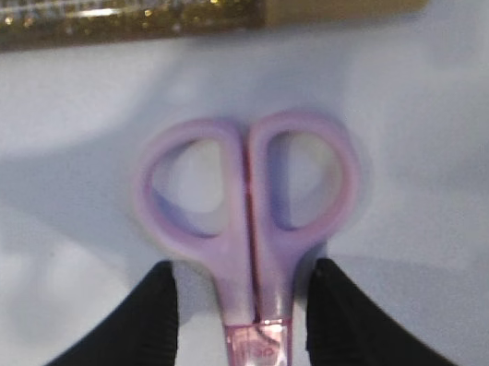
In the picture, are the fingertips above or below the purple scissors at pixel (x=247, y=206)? Below.
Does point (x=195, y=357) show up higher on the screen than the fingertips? No.
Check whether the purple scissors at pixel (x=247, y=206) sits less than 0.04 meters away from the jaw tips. Yes.
